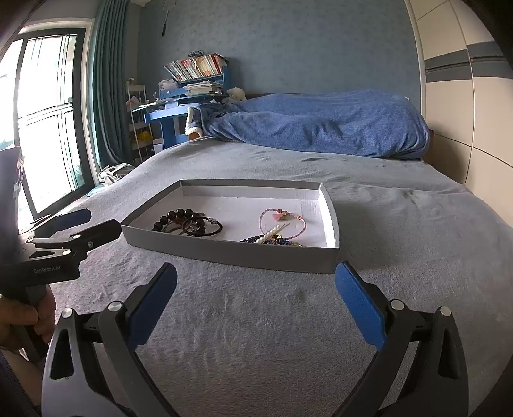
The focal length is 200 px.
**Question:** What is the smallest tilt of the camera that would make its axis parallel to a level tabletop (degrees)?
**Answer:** 27

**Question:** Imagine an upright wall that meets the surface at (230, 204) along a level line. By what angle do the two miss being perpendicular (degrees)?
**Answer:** 3

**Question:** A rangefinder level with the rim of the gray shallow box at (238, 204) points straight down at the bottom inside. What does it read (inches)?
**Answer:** 1.3

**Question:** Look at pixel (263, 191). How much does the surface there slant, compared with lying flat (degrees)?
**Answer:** 82

